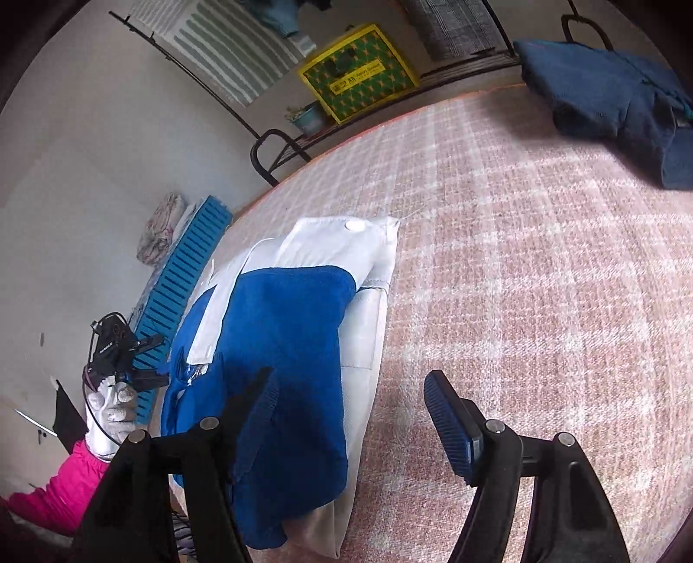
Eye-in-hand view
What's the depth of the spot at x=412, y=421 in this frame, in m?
0.146 m
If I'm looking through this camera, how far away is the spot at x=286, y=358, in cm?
15.5 cm
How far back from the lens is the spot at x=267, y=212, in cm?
49.7 cm
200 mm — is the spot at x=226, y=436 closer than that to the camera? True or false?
true
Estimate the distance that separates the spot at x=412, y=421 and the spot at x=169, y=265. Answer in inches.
80.5 in
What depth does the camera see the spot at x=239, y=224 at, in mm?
625 mm
